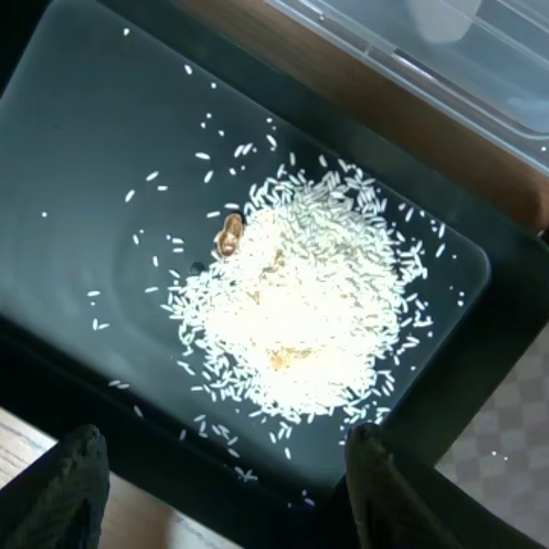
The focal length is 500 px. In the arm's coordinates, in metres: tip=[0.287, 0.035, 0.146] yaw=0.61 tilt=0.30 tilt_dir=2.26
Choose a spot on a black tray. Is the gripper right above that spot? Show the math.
Black tray: at (37, 220)
Where the gripper would land: (227, 296)
Gap right in the picture ≈ -0.095 m
Gap up in the picture ≈ 0.037 m
Picture right, in the arm's axes = (cos(yaw), sin(yaw)) = (cos(0.61), sin(0.61)) = (0.820, 0.573)
Picture up, in the arm's axes = (-sin(yaw), cos(yaw)) = (-0.573, 0.820)
Move = gap right * picture right + gap up * picture up = -0.095 * (0.820, 0.573) + 0.037 * (-0.573, 0.820) = (-0.099, -0.024) m
Goal = tip + move = (0.287, 0.035) + (-0.099, -0.024) = (0.188, 0.011) m
Length of the move = sqrt((-0.099)^2 + (-0.024)^2) = 0.102 m
Lined up (within 0.02 m)? 0.102 >= 0.02, so no
